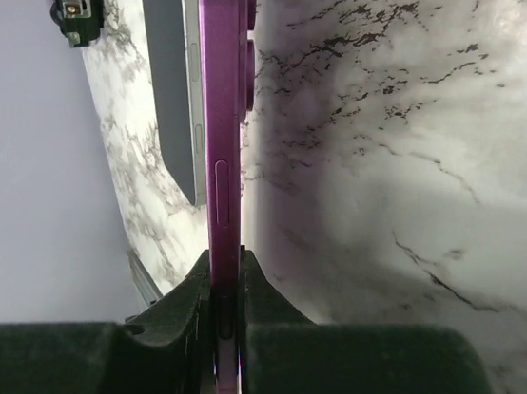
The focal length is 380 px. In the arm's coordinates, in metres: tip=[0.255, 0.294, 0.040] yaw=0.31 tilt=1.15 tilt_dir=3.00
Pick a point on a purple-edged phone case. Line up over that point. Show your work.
Purple-edged phone case: at (226, 2)
Going straight down, the gripper lands at: (284, 244)
Offset right in the picture ≈ 0.039 m, after correcting for the viewing angle (in raw pixels, the point is left of the landing spot)
Offset up in the picture ≈ 0.088 m
Picture right, in the arm's axes = (cos(yaw), sin(yaw)) = (cos(0.31), sin(0.31)) = (0.952, 0.305)
Picture up, in the arm's axes = (-sin(yaw), cos(yaw)) = (-0.305, 0.952)
Move = offset right × picture right + offset up × picture up = 0.039 × (0.952, 0.305) + 0.088 × (-0.305, 0.952) = (0.010, 0.096) m
Goal = tip + move = (0.255, 0.294) + (0.010, 0.096) = (0.265, 0.390) m
Distance to move = √(0.010² + 0.096²) = 0.097 m
Lined up to begin with (within 0.02 m)? 0.097 ≥ 0.02, so no
